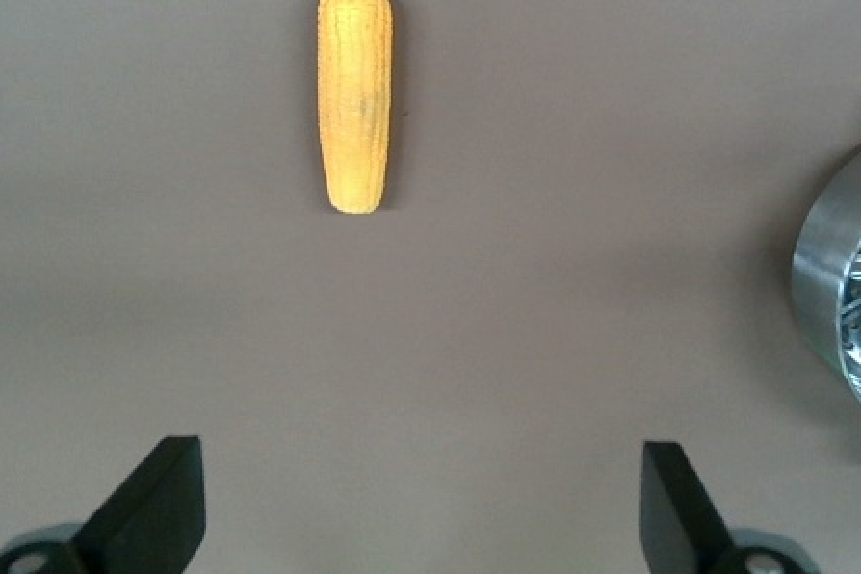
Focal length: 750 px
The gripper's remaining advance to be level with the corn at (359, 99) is 35 cm.
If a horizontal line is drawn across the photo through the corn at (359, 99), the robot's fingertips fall below it.
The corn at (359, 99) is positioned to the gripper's left.
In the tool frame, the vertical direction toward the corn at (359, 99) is up.
